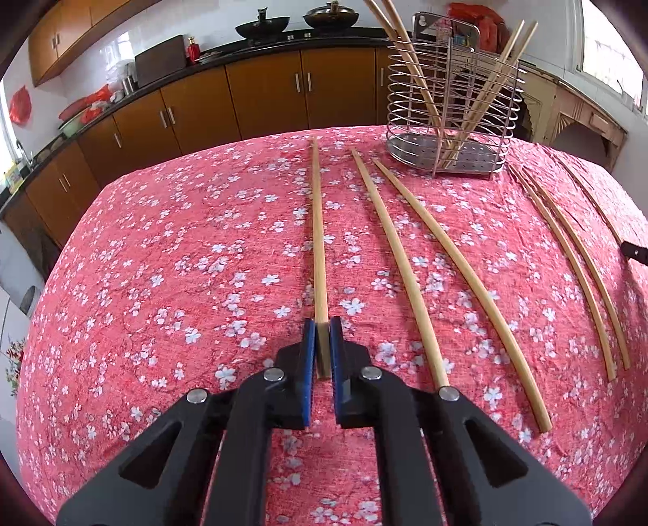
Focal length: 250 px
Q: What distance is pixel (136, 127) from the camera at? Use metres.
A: 0.936 metres
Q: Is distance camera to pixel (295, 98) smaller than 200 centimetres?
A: yes
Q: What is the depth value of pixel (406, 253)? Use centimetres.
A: 15.4 centimetres
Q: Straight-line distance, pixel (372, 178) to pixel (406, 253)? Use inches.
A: 3.5 inches
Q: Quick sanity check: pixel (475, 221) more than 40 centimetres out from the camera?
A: no
